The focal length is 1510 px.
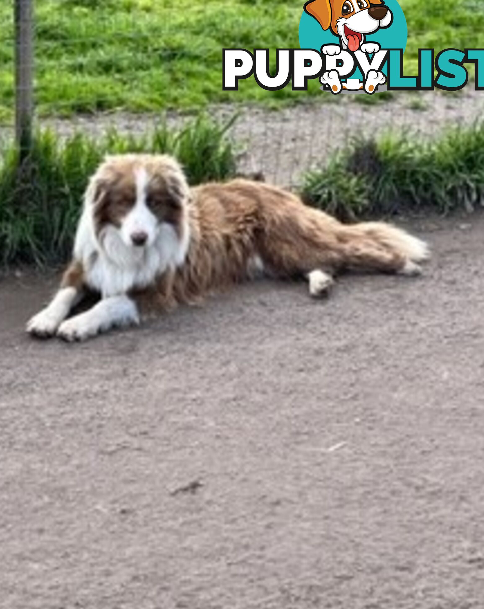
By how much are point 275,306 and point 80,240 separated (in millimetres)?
955

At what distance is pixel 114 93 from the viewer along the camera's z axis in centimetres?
924

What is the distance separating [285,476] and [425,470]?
1.66ft

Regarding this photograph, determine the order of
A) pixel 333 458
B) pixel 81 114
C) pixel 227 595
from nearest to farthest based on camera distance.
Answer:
1. pixel 227 595
2. pixel 333 458
3. pixel 81 114

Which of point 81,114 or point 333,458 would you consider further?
point 81,114

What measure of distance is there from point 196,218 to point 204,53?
10.3ft

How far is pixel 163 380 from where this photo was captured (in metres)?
6.15

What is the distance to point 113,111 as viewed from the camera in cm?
913

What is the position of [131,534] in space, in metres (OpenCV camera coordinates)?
(-0.36, 0.76, 4.98)

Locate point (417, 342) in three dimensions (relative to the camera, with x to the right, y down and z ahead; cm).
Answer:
(76, 16, 656)

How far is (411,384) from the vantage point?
6.16 meters

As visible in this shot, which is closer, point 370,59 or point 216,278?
point 216,278

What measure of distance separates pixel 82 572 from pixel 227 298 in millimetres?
2534

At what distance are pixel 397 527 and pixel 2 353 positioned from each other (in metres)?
2.15

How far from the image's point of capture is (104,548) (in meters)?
4.89

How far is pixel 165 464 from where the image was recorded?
5.45 m

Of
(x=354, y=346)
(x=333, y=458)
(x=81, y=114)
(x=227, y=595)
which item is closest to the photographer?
(x=227, y=595)

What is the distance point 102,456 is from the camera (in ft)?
18.1

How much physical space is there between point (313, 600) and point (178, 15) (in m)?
6.83

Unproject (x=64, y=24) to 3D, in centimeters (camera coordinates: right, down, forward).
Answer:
(-119, -188, 1014)

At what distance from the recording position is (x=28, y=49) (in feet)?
24.4

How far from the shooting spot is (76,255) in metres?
7.03
